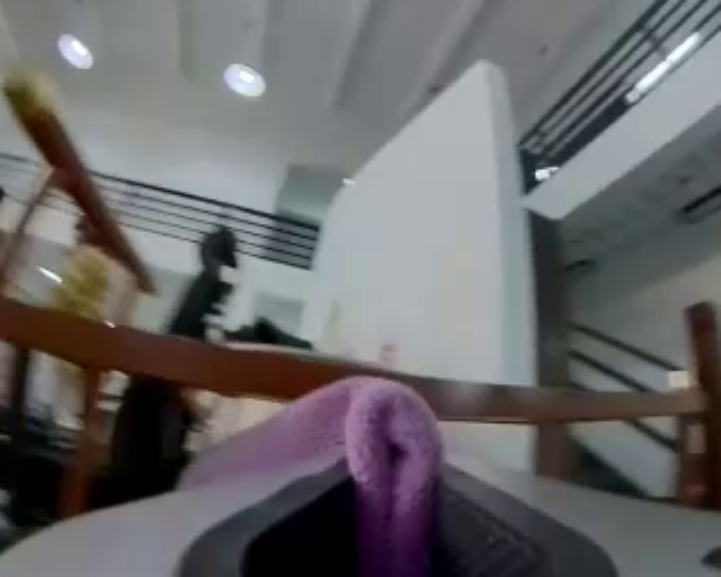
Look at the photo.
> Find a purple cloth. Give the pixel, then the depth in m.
(387,530), 0.09 m
